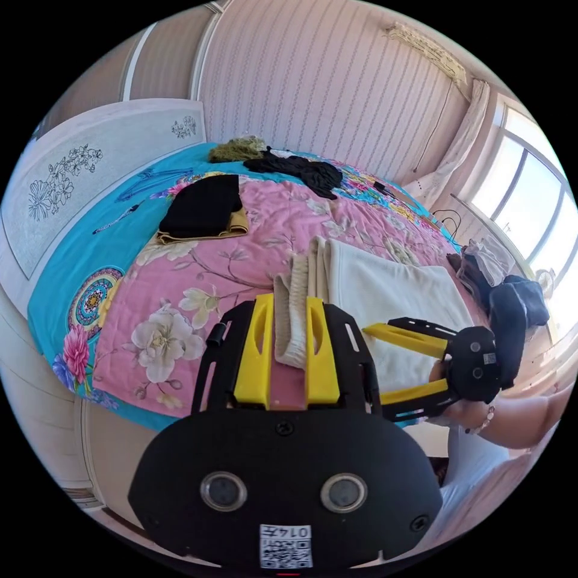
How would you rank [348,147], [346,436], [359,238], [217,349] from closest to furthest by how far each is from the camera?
[346,436], [217,349], [359,238], [348,147]

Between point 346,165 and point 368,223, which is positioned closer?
point 368,223

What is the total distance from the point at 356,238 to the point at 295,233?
0.193 m

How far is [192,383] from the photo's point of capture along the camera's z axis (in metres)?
0.173

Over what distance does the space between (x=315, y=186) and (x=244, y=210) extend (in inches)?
15.16

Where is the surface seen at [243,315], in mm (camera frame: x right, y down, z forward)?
(-28, 12, 98)

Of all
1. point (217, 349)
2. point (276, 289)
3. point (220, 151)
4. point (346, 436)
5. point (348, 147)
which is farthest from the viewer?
point (348, 147)

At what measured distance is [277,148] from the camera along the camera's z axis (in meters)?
1.178

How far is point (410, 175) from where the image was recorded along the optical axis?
1.264 meters

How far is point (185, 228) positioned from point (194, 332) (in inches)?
9.17

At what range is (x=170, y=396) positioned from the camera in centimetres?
16.0

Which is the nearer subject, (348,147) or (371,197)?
(371,197)

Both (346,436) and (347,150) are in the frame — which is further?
(347,150)

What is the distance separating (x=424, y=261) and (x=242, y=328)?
65.6 centimetres

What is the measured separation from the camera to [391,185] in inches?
47.18

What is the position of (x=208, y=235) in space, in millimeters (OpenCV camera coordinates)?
(-177, -127, 327)

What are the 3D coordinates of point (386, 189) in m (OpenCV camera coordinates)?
(0.716, -0.786, 1.003)

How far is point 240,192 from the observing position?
1.514 ft

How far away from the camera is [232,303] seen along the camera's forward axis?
0.796 feet

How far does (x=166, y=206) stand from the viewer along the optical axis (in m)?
0.388

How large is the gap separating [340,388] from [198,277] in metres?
0.262

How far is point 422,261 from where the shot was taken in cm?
47.8

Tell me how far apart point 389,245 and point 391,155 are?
4.973ft
